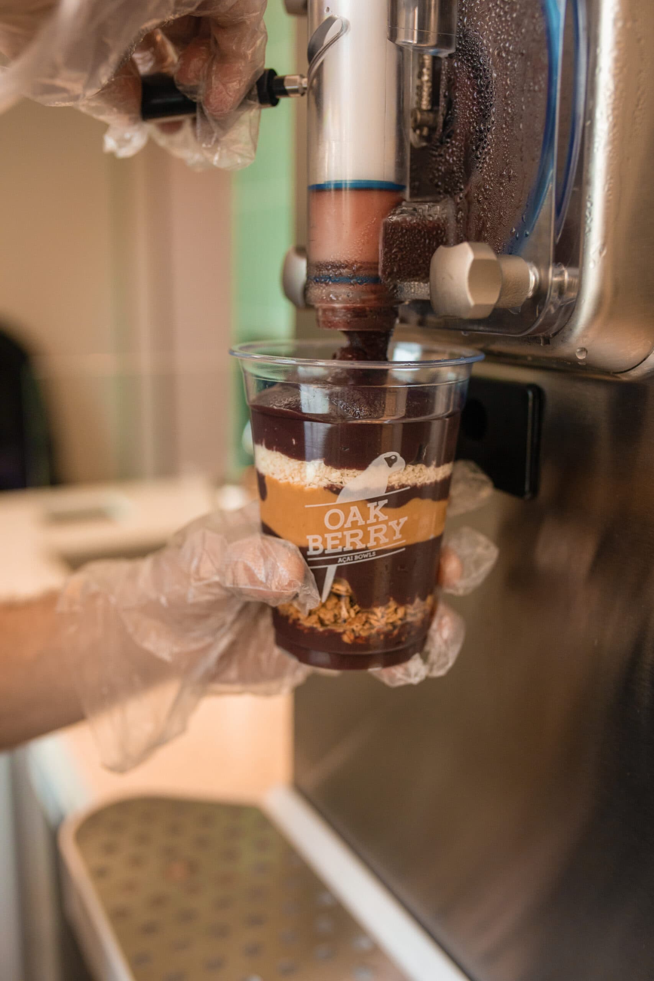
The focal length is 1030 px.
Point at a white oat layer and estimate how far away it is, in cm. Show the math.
Pixel: (334, 475)
Opposite edges: (256, 465), (446, 477)
Apparent span = sqrt((446 - 256)**2 + (477 - 465)**2) = 190 px
True span ~ 6.8 cm
Distance from the camera = focal length * true span / apparent span = 1030 * 6.8 / 190 = 36.9 cm
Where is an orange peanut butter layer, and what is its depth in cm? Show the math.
Pixel: (347, 520)
Opposite edges: (261, 512), (443, 526)
Apparent span = sqrt((443 - 261)**2 + (526 - 512)**2) = 183 px
True span ~ 6.6 cm
Distance from the camera = focal length * true span / apparent span = 1030 * 6.6 / 183 = 37.1 cm
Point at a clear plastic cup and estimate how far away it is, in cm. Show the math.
Pixel: (358, 487)
Opposite edges: (337, 340), (367, 666)
Apparent span = sqrt((367 - 337)**2 + (666 - 340)**2) = 327 px
True span ~ 11.9 cm
Distance from the camera = focal length * true span / apparent span = 1030 * 11.9 / 327 = 37.5 cm
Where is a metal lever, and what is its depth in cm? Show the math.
Pixel: (182, 105)
Opposite edges: (141, 101), (306, 86)
Apparent span = sqrt((306 - 141)**2 + (101 - 86)**2) = 166 px
True span ~ 6.7 cm
Distance from the camera = focal length * true span / apparent span = 1030 * 6.7 / 166 = 41.6 cm
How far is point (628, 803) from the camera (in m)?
0.39
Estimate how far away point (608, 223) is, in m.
0.34
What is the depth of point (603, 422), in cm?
39.1
